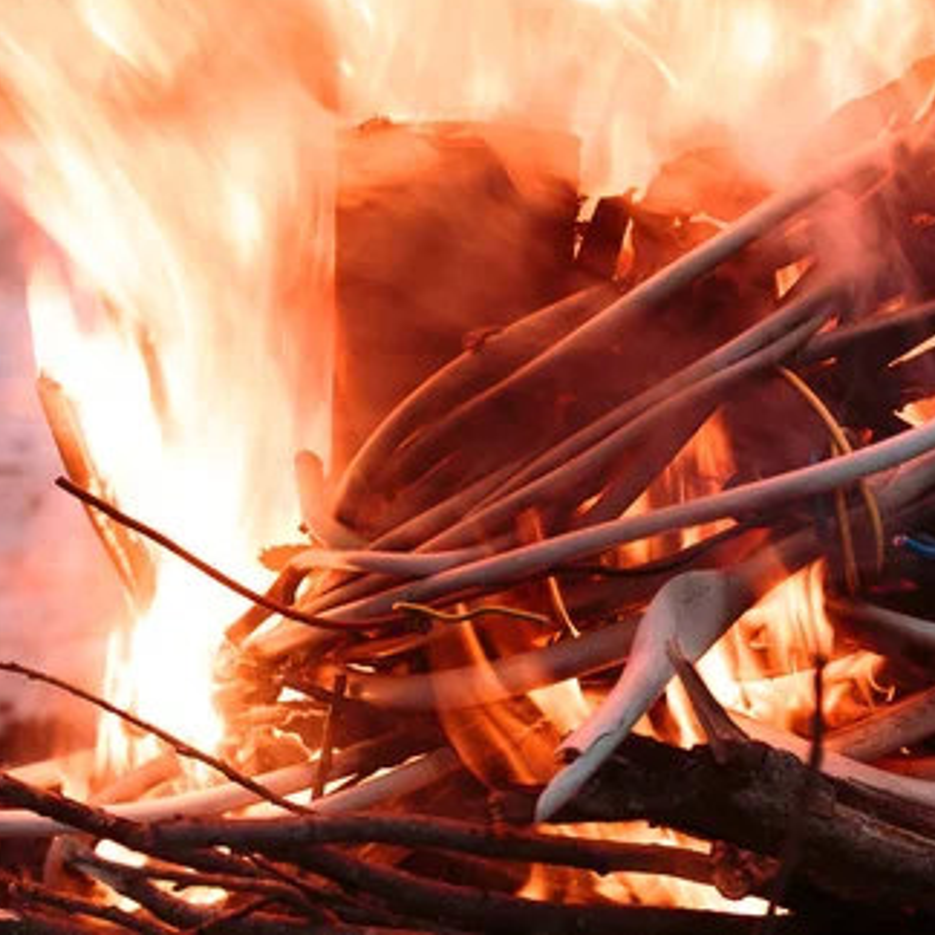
Where along the depth axis is the surface at (590, 610), counting from the camera?

87.4cm.

So how far away from us is the surface at (800, 212) in this picture?

86.5cm.

What's the camera depth reading for the yellow wire seen at (861, 483)?

83.4cm.

What's the camera depth reading for the surface at (313, 70)?

95.6cm.

What distance separates the surface at (532, 174) from the camera?

90.4cm.

Could you work out the distance between the surface at (800, 212) and the yellow wire seen at (861, 483)?

10.6cm.

